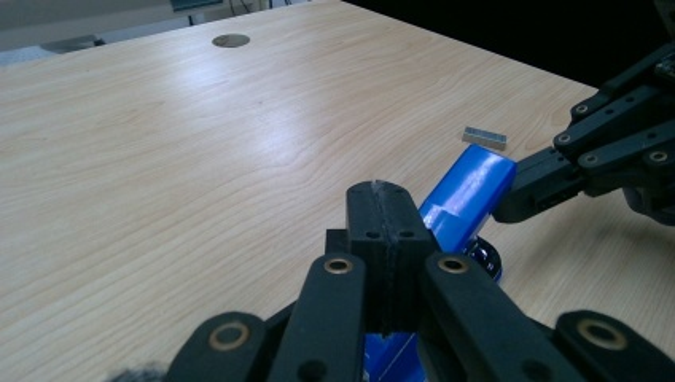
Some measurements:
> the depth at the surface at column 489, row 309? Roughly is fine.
5 cm
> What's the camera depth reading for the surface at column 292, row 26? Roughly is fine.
50 cm
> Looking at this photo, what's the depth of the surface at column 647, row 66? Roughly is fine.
16 cm
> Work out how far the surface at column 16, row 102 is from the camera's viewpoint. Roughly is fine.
33 cm
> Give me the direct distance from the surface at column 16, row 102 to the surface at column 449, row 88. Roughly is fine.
43 cm
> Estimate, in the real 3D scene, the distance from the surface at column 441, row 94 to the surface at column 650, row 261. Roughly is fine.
23 cm
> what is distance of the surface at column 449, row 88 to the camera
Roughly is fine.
38 cm
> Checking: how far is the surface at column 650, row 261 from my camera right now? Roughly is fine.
22 cm
